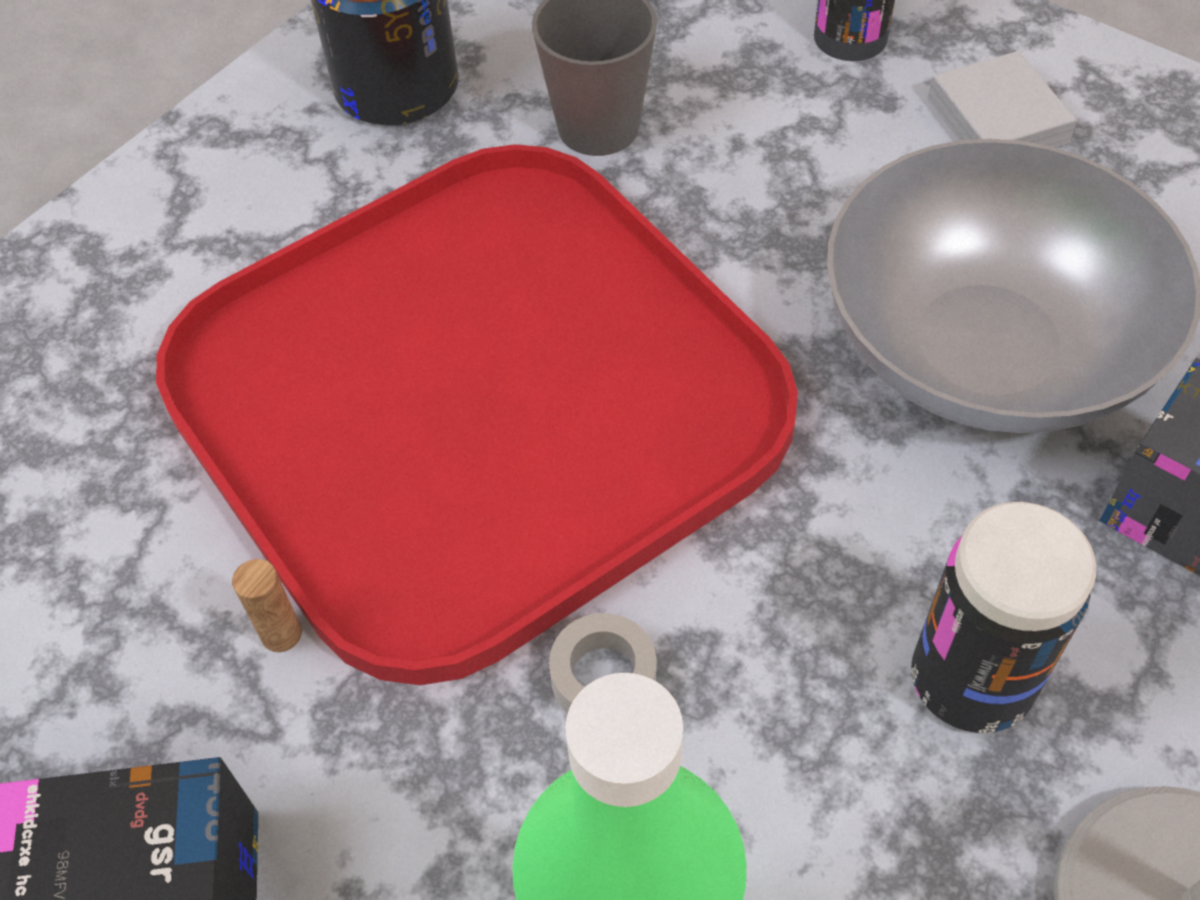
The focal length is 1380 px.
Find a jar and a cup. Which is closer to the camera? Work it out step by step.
Jar: pixel (1002, 616), depth ≈ 57.1 cm
Cup: pixel (595, 89), depth ≈ 83.4 cm
Compare the depths: 57.1 < 83.4
Closer to the camera: jar
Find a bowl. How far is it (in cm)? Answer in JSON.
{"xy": [1012, 284], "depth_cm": 81.5}
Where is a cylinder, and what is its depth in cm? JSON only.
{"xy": [267, 605], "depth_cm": 66.1}
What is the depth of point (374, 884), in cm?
63.4
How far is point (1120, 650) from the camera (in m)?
0.688
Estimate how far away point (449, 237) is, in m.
0.851
